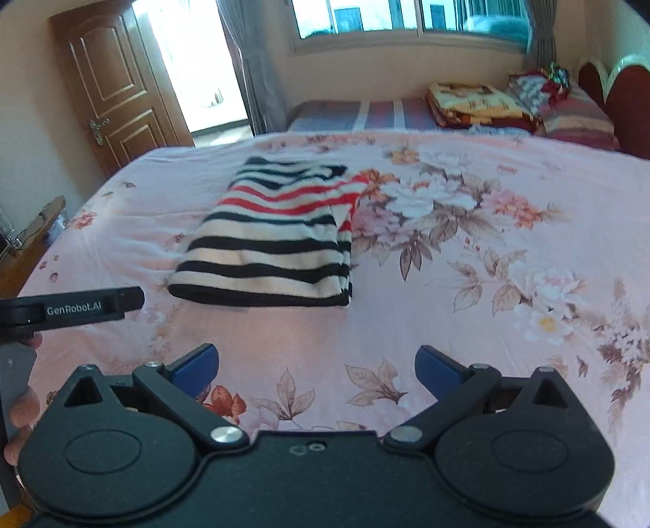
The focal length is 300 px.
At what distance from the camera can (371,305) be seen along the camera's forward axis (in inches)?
12.56

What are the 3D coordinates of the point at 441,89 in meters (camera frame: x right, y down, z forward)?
(0.678, -1.015, 1.466)

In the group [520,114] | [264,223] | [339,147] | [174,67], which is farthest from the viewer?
[174,67]

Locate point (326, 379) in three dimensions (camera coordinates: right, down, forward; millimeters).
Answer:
(2, 106, 266)

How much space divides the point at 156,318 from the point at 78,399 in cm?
32.0

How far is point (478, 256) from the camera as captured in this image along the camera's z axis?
33.6cm

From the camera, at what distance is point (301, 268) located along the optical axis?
0.325 metres

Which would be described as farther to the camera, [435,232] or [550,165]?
[550,165]

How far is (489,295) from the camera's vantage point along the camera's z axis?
295 mm

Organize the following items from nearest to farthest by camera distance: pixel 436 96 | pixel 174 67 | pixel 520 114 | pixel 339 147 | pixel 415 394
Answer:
pixel 415 394 → pixel 339 147 → pixel 520 114 → pixel 436 96 → pixel 174 67

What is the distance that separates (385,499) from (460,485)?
1.4 centimetres

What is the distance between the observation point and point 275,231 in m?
0.357

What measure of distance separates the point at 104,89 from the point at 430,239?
2.315m

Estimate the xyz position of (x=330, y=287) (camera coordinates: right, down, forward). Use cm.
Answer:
(0.6, 2.4, 30.8)

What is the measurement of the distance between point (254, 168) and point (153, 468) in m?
0.506

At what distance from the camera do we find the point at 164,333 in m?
0.326

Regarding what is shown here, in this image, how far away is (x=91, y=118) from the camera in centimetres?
141.6

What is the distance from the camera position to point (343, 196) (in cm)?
39.4

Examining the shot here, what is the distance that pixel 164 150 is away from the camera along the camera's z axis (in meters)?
0.773

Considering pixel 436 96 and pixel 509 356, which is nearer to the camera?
pixel 509 356

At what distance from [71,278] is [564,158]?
1015 mm

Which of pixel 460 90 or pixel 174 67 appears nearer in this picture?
pixel 460 90

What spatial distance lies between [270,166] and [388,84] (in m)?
1.636
